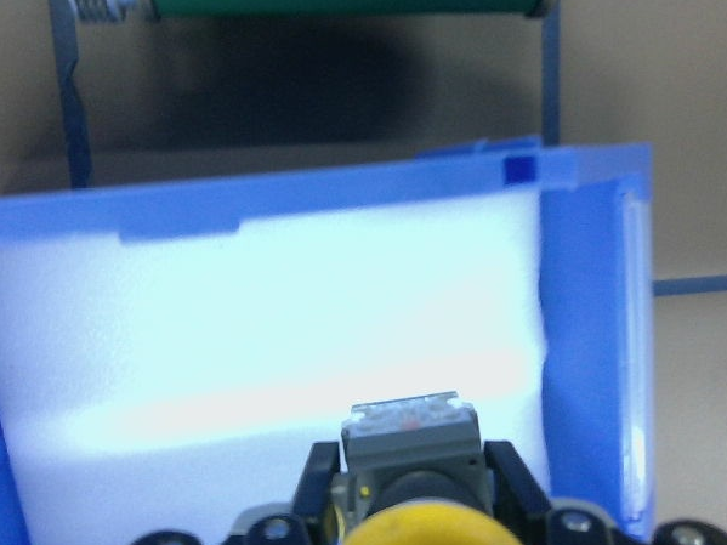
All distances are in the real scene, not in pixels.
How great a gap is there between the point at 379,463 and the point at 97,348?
0.182 metres

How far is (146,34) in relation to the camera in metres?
0.265

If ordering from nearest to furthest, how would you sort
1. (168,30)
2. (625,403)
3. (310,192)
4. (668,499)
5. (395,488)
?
(395,488), (310,192), (625,403), (168,30), (668,499)

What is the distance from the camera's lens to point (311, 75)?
0.917 feet

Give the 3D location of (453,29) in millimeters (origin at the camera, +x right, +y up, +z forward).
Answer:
(46, 124, 288)

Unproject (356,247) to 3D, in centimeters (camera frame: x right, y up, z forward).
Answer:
(-0.4, 1.3, 27.9)

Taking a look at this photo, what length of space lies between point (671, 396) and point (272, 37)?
31.0cm

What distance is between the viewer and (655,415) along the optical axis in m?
0.346

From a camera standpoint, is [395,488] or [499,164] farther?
[499,164]

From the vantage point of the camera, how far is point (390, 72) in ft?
0.938

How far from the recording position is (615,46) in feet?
0.990

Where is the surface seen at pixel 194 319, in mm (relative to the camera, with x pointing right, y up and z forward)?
(-81, -23, 273)

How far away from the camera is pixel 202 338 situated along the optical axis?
0.274 m

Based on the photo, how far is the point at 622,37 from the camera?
0.989 feet

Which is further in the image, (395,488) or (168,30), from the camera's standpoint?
(168,30)

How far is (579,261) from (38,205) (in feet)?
0.714

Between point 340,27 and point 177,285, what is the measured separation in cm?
14.9

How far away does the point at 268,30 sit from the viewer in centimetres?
27.3

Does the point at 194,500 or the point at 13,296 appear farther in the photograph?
the point at 194,500

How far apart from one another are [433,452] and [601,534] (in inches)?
1.86

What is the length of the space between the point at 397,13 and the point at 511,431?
214mm

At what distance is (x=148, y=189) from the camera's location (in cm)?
15.4

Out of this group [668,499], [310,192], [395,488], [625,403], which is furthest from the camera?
[668,499]
